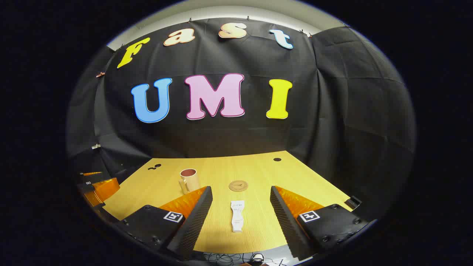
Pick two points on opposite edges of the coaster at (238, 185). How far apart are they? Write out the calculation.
True span ≈ 8.8 cm
Opposite edges: (228, 185), (248, 185)
Span in the image = 248 - 228 = 20 px
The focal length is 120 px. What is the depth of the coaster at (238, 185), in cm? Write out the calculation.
Depth = focal length · true span / span in the image = 120 · 8.8 / 20 = 52.8 cm
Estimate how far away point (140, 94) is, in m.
0.541
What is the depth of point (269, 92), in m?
0.711
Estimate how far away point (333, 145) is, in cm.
66.8
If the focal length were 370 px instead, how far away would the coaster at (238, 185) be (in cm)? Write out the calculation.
Depth = focal length · true span / span in the image = 370 · 8.8 / 20 = 162.8 cm
